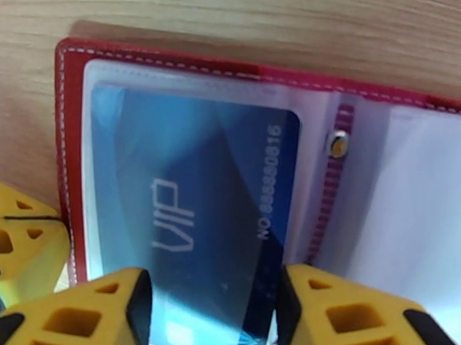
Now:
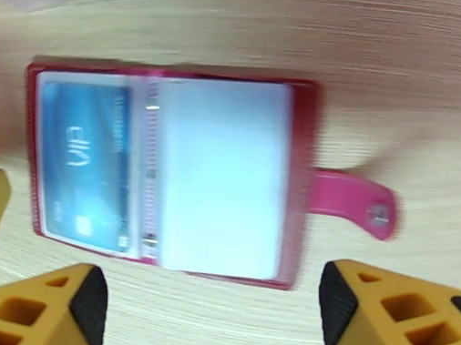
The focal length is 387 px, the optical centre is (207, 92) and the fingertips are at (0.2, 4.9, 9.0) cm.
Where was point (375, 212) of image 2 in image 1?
out of view
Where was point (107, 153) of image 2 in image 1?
[236, 236]
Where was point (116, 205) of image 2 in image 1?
[243, 320]
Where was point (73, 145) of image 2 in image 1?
[162, 213]
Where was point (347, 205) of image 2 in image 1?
out of view
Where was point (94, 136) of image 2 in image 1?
[205, 201]
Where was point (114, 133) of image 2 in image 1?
[260, 202]
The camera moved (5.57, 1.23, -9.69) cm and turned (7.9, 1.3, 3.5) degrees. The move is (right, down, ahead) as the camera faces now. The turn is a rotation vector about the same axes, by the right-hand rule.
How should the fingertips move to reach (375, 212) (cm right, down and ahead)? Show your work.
Match in image 1: out of view, so can't triangulate
Depth by eye ≈ 14.2 cm
Right of the camera ≈ 6.9 cm
Down from the camera ≈ 5.0 cm
From the fingertips = (right, down, depth) − fingertips = (6.9, 5.0, 14.2) − (0.2, 4.9, 9.0) = (6.7, 0.1, 5.2) cm
Would the fingertips close on that exact spot? no
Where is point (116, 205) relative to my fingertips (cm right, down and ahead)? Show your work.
Match in image 1: (243, 320)
Lens distortion: small
Corrected for the turn = (243, 320) rotated by (-7.9, -1.3, -3.5) degrees = (254, 395)
Disparity in y = 395 − 205 = 190 px
Pixels from centre = 395 − 92 = 303 px
Depth = (focal length × move down − pixels from centre × move ahead) / disparity = (387 × 1.23 − 303 × (-9.69)) / 190 = (476.01 − (-2936.07)) / 190 = 3412.08 / 190 = 18.0 cm
Right of the camera ≈ -4.5 cm
Down from the camera ≈ 5.5 cm
From the fingertips = (right, down, depth) − fingertips = (-4.5, 5.5, 18.0) − (0.2, 4.9, 9.0) = (-4.7, 0.6, 9.0) cm
Would the fingertips close on that exact spot? no
